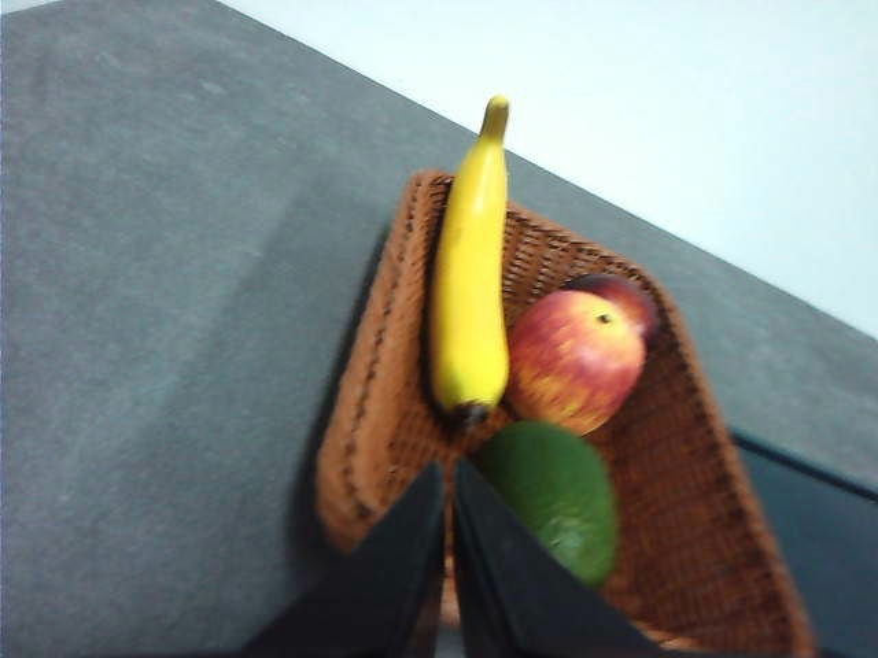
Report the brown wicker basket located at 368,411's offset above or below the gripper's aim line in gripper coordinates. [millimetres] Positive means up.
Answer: -30
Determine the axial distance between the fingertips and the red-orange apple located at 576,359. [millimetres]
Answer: 172
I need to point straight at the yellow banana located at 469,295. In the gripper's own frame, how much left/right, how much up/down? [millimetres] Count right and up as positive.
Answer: [10, -25]
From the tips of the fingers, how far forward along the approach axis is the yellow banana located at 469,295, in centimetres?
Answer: 20.2
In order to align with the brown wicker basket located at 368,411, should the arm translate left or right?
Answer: left
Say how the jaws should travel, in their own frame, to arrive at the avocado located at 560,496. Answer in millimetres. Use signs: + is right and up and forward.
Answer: [40, -67, 88]
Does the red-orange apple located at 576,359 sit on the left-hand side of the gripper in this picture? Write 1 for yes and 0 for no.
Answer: 0
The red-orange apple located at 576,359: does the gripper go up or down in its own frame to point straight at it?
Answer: down
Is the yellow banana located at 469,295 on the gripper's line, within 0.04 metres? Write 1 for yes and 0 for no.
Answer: 1
